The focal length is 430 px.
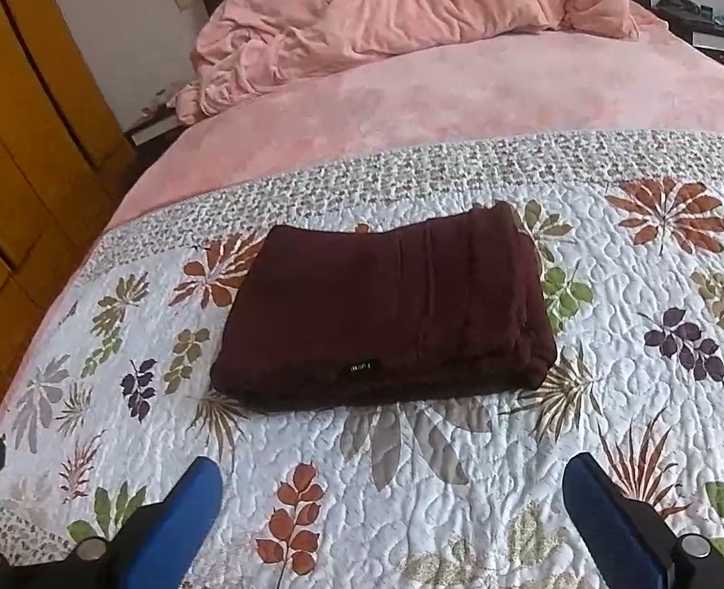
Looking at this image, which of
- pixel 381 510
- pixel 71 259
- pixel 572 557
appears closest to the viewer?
pixel 572 557

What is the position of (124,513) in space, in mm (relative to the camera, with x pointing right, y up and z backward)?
(-263, -226, -365)

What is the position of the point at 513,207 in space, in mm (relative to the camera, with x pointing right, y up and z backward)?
(187, 113, -505)

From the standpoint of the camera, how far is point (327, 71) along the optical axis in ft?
3.933

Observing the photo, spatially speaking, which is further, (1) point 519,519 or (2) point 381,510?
(2) point 381,510

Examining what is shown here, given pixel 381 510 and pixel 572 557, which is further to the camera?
pixel 381 510

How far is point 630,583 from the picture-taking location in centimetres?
6.1

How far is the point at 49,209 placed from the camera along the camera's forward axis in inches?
65.68

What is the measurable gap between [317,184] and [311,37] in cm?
76.4

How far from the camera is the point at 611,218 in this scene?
1.468 ft

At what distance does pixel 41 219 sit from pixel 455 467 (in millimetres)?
2154

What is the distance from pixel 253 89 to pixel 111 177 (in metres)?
1.368

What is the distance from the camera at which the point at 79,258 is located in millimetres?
1822

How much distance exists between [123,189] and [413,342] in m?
2.446

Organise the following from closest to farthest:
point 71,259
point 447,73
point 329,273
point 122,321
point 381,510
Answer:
point 381,510
point 329,273
point 122,321
point 447,73
point 71,259

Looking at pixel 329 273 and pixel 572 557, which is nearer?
pixel 572 557

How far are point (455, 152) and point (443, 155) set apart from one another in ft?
0.070

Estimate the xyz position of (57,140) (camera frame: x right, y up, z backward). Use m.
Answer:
(-1.596, 0.845, -1.715)

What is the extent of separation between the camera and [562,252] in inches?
17.24

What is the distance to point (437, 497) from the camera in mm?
303

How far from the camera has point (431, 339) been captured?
324mm

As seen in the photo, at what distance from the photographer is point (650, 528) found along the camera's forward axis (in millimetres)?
65
